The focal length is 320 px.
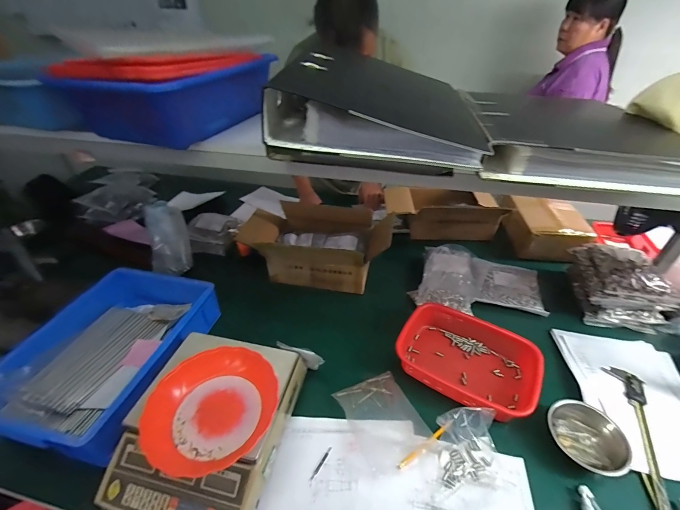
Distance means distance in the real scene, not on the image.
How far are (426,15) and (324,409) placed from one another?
1.749 meters

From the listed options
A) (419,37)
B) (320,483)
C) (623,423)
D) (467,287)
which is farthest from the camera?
(419,37)

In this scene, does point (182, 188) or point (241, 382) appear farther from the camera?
point (182, 188)

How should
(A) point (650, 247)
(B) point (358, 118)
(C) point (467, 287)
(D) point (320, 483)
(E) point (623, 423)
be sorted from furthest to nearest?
(A) point (650, 247) → (C) point (467, 287) → (E) point (623, 423) → (D) point (320, 483) → (B) point (358, 118)

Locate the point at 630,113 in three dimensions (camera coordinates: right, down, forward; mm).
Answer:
(482, -234, 524)

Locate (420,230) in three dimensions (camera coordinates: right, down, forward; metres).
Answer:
(0.272, -0.082, 1.061)

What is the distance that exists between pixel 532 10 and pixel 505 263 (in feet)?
4.141

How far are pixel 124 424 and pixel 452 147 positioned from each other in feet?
2.158

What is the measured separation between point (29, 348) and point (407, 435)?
756 mm

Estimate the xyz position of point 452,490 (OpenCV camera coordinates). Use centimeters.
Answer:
(19.5, 40.7, 54.0)

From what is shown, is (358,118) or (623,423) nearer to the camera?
(358,118)

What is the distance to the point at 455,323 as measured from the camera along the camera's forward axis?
80.3 centimetres

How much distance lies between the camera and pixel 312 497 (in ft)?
1.749

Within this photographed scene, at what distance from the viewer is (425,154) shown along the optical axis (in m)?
0.419

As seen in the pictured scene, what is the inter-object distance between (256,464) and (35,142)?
0.650 m

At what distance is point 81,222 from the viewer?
981 mm

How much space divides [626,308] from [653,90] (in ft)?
1.698

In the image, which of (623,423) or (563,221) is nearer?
(623,423)

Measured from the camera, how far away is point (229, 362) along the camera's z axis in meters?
0.585

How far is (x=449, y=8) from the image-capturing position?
4.898 feet

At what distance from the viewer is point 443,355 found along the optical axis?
0.739 m

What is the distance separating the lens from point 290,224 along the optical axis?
1011 mm

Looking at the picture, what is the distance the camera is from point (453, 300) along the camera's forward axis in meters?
0.861
